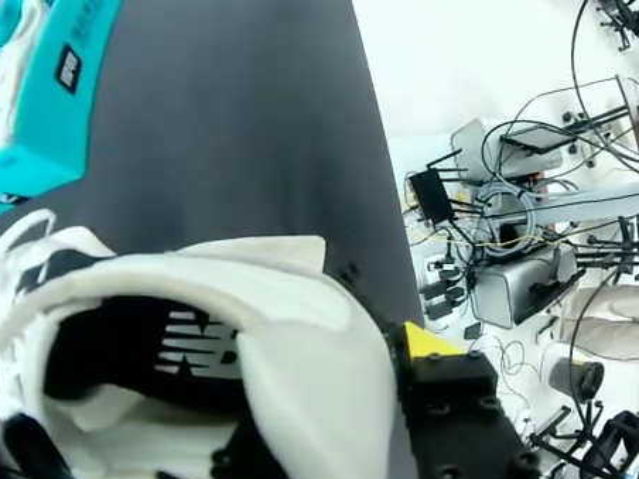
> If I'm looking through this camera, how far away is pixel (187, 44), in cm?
roughly 32.5 cm
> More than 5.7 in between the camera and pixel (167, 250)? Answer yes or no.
yes
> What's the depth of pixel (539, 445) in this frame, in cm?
roughly 110.8 cm
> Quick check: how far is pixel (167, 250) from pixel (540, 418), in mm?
roughly 2102 mm
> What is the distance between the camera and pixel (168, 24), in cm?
roughly 32.1 cm
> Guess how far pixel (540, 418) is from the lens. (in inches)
roughly 48.5 in
